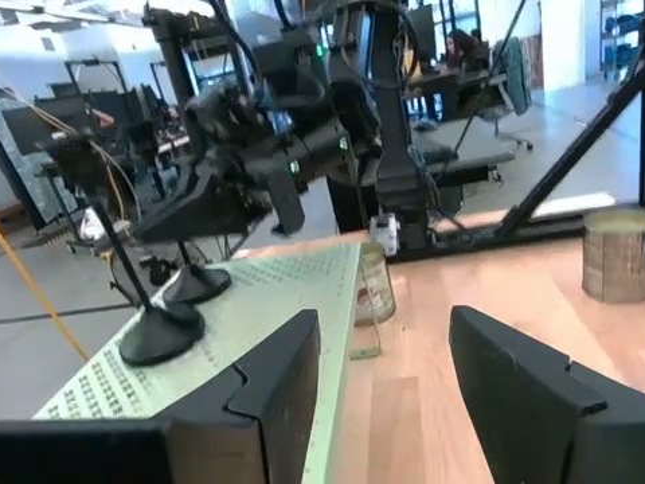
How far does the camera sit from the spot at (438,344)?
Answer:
19.7 inches
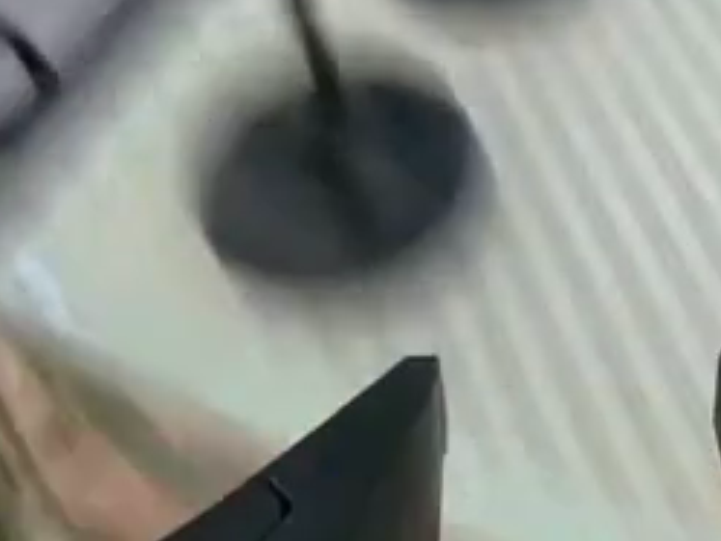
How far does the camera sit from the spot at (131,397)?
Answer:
8.2 inches
